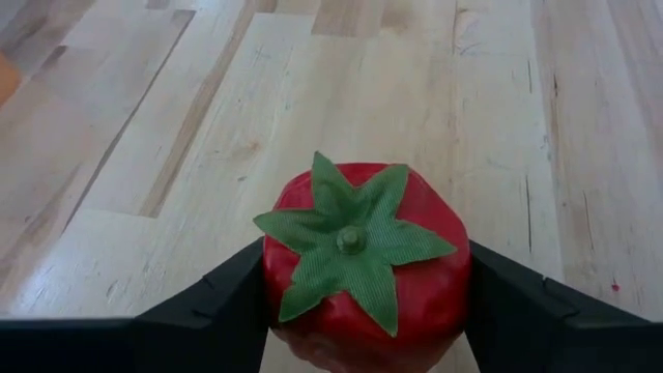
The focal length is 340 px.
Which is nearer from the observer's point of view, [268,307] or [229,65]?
[268,307]

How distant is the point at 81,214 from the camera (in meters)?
0.162

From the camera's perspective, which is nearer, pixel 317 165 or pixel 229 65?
pixel 317 165

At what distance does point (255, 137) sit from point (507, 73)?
14.1cm

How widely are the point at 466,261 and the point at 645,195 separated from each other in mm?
118

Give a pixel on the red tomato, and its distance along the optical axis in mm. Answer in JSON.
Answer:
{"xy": [362, 258], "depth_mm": 79}

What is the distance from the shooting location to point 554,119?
166 mm

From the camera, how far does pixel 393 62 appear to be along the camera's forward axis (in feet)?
0.637

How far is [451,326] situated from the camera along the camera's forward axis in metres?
0.077

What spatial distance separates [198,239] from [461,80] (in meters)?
0.158

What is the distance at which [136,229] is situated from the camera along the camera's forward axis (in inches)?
6.12

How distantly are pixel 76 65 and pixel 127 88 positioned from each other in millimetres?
50

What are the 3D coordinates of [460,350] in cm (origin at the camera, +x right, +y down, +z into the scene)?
(4.6, 5.8, 12.1)

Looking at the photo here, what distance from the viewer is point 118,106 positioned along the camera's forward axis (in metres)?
0.196

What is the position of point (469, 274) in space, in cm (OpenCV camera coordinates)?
(3.5, 2.2, 8.6)

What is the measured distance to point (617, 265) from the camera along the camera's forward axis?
0.130 meters

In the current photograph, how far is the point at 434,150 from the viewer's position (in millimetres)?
163

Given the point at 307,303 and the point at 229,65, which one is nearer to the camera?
the point at 307,303
